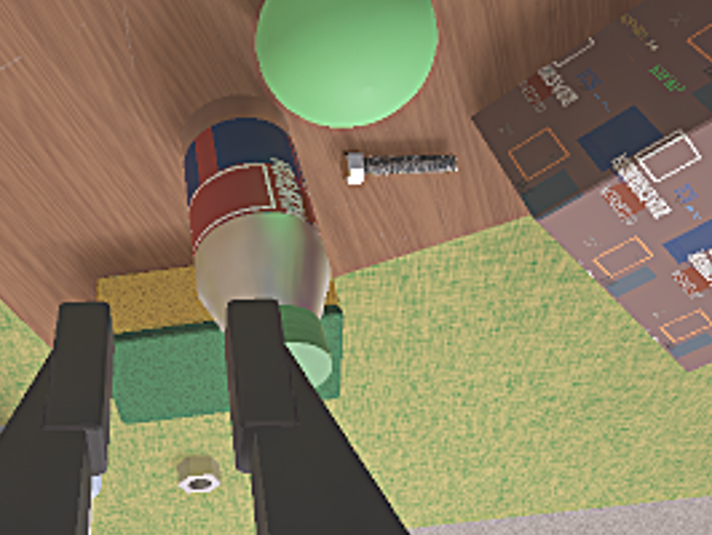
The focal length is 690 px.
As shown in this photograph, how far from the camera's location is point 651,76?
26.5 centimetres

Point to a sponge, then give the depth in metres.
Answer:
(180,346), 0.312 metres

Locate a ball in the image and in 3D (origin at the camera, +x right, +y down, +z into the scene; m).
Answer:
[346, 38], at (-0.004, -0.066, 0.197)

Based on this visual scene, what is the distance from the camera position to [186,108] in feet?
0.85

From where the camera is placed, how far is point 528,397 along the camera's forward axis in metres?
0.51

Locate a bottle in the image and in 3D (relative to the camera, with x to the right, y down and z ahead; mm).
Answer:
(255,223), at (-33, -14, 220)

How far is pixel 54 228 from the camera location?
0.29 metres

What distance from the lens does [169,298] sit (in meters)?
0.32

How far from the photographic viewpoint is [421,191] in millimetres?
331

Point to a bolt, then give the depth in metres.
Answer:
[360,164], 0.294 metres

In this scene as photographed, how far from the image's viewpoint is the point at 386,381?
457 mm
